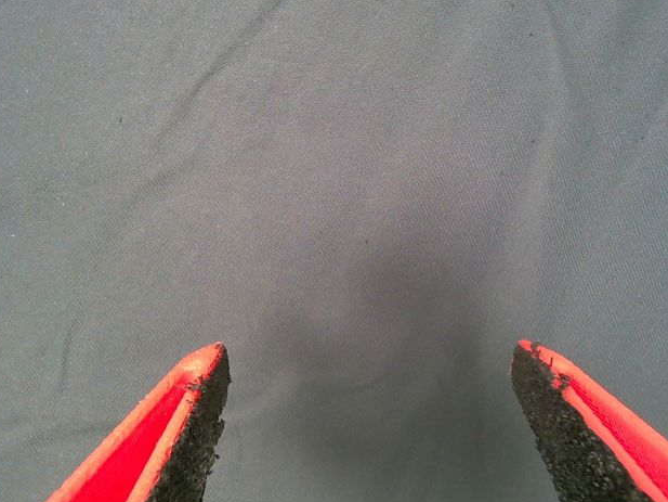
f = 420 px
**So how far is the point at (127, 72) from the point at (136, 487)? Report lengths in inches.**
About 5.4 inches

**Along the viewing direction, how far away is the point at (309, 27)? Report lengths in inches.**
About 5.8 inches

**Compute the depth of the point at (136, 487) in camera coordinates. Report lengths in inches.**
About 2.4 inches

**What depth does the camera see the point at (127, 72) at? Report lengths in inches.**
About 5.7 inches

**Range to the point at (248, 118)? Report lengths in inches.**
About 5.9 inches

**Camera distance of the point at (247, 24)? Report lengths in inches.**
About 5.7 inches

